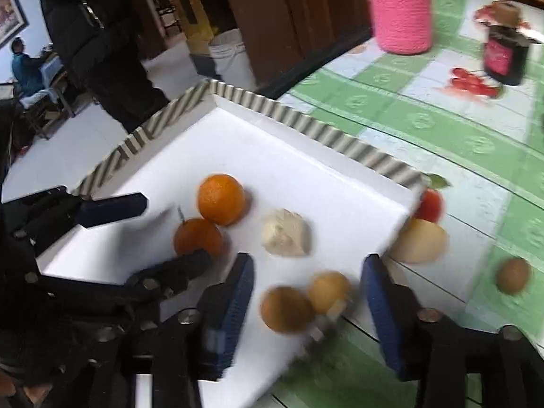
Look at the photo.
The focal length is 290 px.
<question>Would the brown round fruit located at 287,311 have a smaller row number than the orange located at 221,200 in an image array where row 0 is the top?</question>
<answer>No</answer>
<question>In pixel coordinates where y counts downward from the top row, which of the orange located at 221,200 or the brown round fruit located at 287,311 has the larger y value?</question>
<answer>The brown round fruit</answer>
